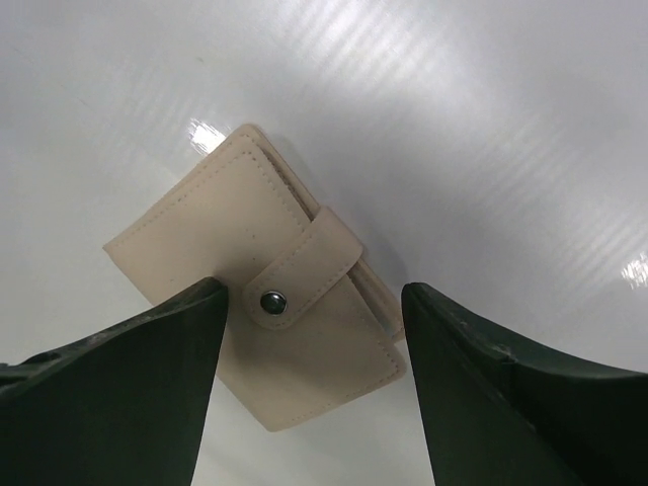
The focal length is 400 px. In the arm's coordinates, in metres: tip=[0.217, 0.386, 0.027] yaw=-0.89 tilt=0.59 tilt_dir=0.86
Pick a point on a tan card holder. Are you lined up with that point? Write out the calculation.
Tan card holder: at (314, 321)
Going straight down, the gripper lands at: (314, 289)
Gap right in the picture: about 0.000 m
Gap up in the picture: about -0.011 m
Picture right, in the arm's axes = (cos(yaw), sin(yaw)) = (cos(-0.89), sin(-0.89)) = (0.629, -0.777)
Picture up, in the arm's axes = (-sin(yaw), cos(yaw)) = (0.777, 0.629)
Move = gap right * picture right + gap up * picture up = 0.000 * (0.629, -0.777) + (-0.011) * (0.777, 0.629) = (-0.009, -0.007) m
New position = tip + move = (0.217, 0.386) + (-0.009, -0.007) = (0.208, 0.379) m
Distance to move = sqrt((-0.009)^2 + (-0.007)^2) = 0.011 m
Lined up (within 0.02 m)? 0.011 < 0.02, so yes
